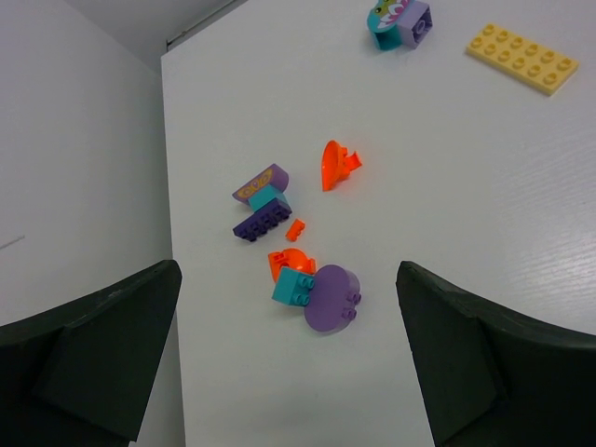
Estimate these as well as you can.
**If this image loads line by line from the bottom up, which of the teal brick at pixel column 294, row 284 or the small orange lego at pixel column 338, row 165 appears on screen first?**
the teal brick

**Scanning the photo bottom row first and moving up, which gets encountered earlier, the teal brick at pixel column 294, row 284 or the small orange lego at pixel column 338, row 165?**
the teal brick

